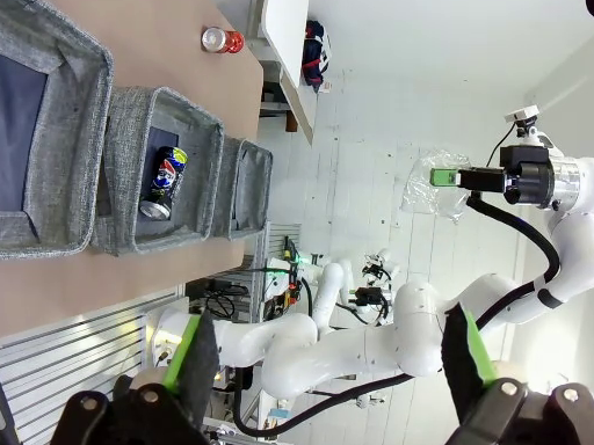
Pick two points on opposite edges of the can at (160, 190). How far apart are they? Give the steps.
Real size ≈ 12.0 cm
Opposite edges: (152, 218), (175, 147)
Size in pixels = √((175 - 152)² + (218 - 147)²) = 75 px
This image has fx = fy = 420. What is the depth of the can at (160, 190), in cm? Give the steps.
Depth = focal length × real size / size in pixels = 420 × 12.0 / 75 = 67.2 cm
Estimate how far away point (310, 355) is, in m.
0.917
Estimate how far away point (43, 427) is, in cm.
57.0
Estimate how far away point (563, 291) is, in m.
0.600
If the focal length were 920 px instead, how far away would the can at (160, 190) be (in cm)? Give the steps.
Depth = focal length × real size / size in pixels = 920 × 12.0 / 75 = 147.2 cm
